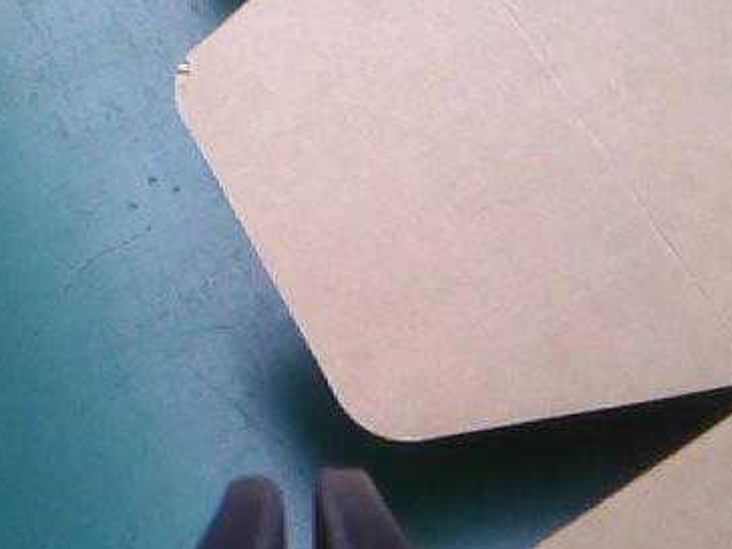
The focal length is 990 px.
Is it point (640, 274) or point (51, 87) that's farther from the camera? point (51, 87)
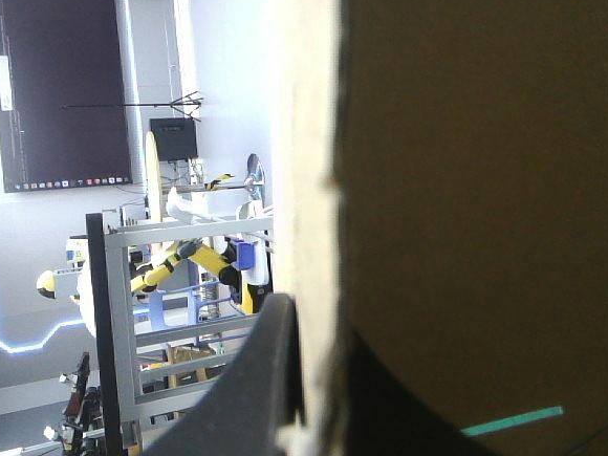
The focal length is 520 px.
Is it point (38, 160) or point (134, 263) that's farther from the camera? point (38, 160)
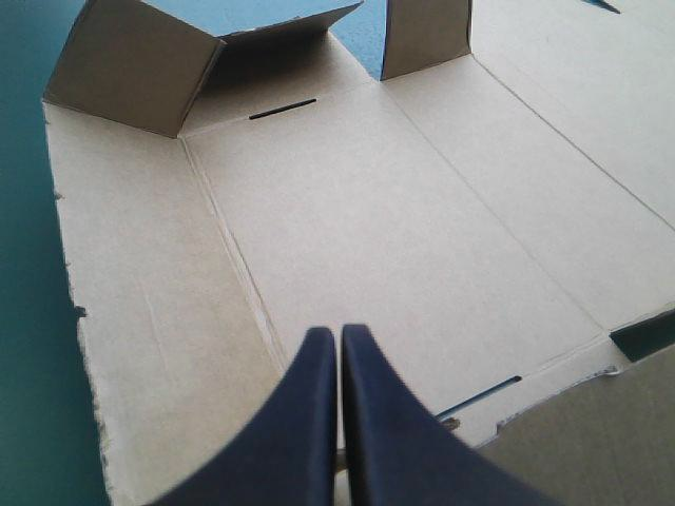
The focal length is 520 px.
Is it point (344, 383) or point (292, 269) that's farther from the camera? point (292, 269)
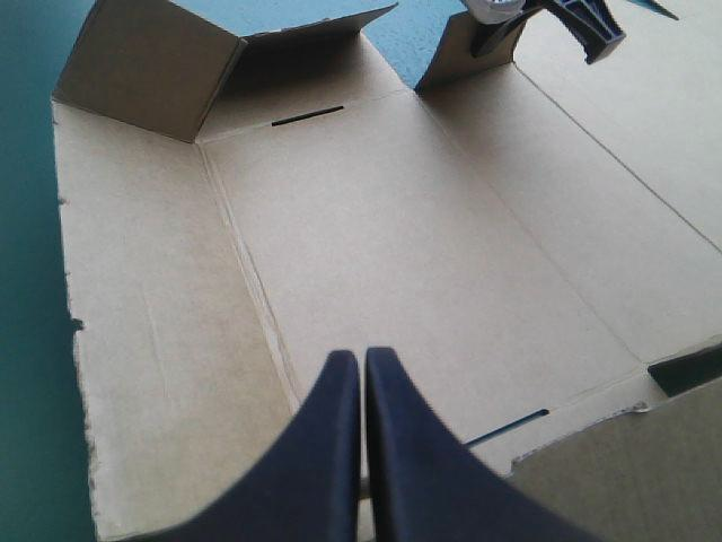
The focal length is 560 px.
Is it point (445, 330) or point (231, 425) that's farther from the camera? point (445, 330)
